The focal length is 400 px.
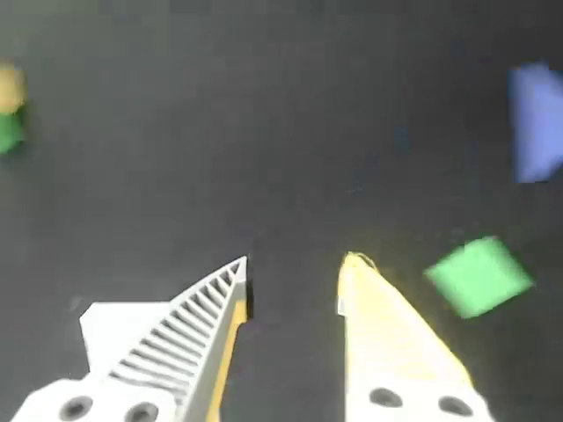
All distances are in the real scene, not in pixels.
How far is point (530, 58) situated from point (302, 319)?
0.672ft

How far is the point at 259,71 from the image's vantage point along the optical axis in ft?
0.852

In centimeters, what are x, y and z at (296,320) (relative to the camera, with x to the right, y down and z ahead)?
(1.6, 7.6, 26.9)

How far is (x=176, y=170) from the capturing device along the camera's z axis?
281 mm

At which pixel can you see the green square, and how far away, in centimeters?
[477, 275], 23.7 centimeters

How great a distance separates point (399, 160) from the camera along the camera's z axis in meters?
0.242

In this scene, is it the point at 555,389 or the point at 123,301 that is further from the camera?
the point at 123,301

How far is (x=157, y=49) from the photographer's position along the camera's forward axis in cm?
27.6

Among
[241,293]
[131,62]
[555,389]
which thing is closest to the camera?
[241,293]

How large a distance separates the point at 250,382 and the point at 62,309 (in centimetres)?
15.8

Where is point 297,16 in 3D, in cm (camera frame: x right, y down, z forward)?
(1.6, -11.9, 25.1)

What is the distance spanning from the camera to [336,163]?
252mm

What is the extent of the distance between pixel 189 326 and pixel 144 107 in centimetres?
22.3

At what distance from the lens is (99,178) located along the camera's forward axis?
11.66 inches

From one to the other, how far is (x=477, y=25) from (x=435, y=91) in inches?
1.64

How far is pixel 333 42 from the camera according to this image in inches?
9.70

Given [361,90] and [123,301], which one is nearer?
[361,90]

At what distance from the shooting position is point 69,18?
29.2 cm
